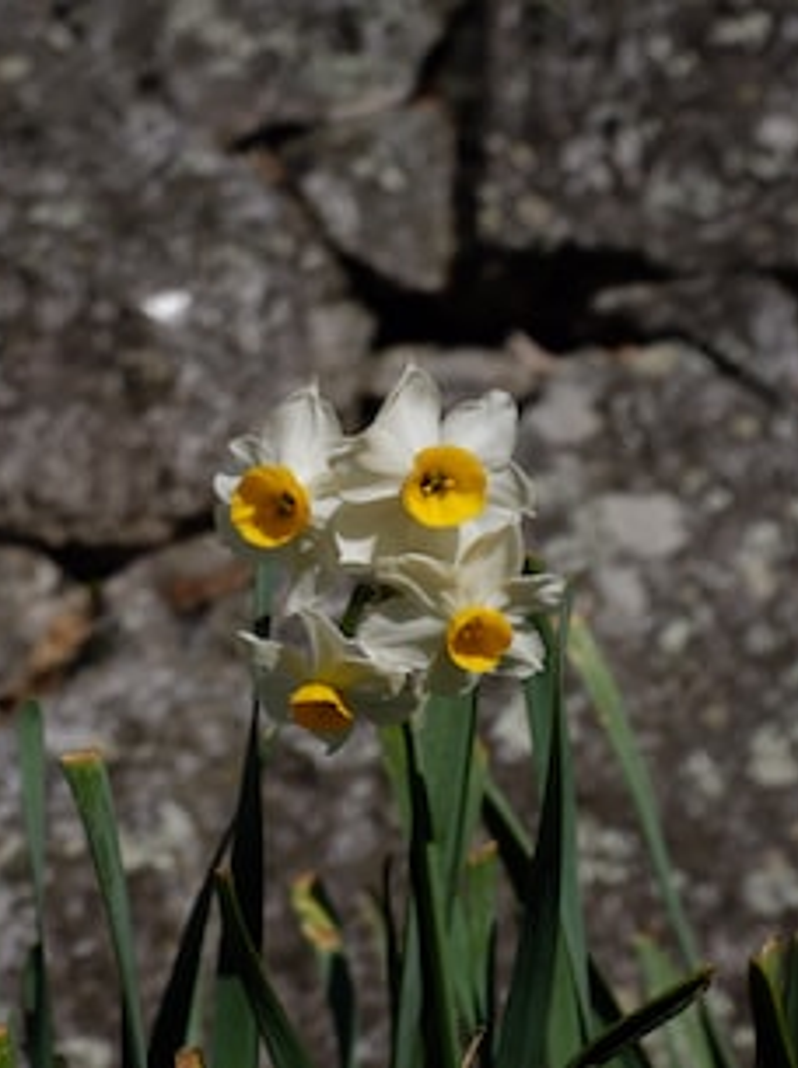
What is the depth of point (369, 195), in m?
1.586
